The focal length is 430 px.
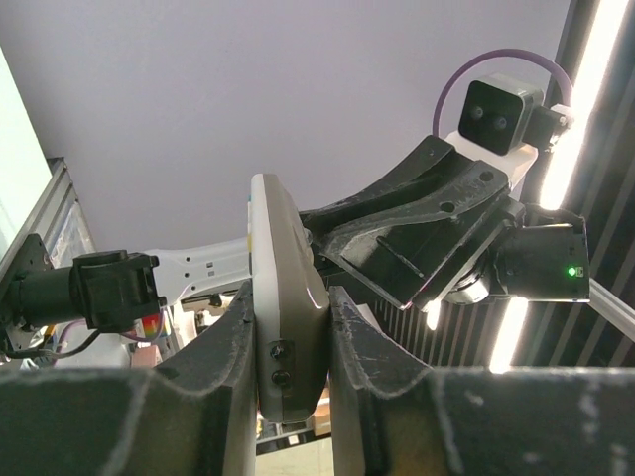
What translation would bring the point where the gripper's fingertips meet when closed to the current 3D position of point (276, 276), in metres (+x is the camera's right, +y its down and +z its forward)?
(-0.005, -0.009, -0.034)

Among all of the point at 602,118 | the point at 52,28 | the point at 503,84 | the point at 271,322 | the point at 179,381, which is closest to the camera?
the point at 179,381

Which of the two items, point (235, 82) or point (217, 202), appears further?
point (217, 202)

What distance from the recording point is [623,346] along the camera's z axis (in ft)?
6.779

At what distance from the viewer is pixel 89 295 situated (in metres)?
0.447

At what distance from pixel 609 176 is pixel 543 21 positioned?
4.991ft

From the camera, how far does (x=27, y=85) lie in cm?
60.7

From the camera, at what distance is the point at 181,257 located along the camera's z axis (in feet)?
1.601

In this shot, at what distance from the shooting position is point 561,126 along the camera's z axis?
27.2cm

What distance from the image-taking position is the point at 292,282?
0.375ft

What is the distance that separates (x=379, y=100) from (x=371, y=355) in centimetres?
75.2

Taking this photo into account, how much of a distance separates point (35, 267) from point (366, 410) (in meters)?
0.565

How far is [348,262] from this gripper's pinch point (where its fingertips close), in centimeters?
8.3

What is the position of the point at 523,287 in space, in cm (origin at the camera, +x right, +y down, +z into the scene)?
(14.9, 3.6, 31.3)

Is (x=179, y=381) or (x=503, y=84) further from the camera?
(x=503, y=84)

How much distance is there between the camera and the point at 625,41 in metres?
1.819

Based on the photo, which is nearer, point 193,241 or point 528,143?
point 528,143

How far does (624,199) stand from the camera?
1937 millimetres

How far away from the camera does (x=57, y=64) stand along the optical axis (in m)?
0.606

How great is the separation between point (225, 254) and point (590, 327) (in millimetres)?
2352

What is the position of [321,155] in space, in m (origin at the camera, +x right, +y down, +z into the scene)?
(0.007, -0.156, 0.804)

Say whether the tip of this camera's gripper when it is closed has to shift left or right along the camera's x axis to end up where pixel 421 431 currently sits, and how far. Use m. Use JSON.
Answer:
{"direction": "right", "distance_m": 0.017}

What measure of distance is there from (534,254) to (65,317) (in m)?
0.469

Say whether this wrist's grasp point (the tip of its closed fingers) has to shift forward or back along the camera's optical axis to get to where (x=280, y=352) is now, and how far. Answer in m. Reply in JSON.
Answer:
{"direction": "back", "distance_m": 0.038}

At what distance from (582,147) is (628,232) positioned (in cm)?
45.9

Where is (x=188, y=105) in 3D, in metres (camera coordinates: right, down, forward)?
(-0.212, -0.216, 0.689)

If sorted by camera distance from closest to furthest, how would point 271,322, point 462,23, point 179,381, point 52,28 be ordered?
point 179,381 → point 271,322 → point 52,28 → point 462,23
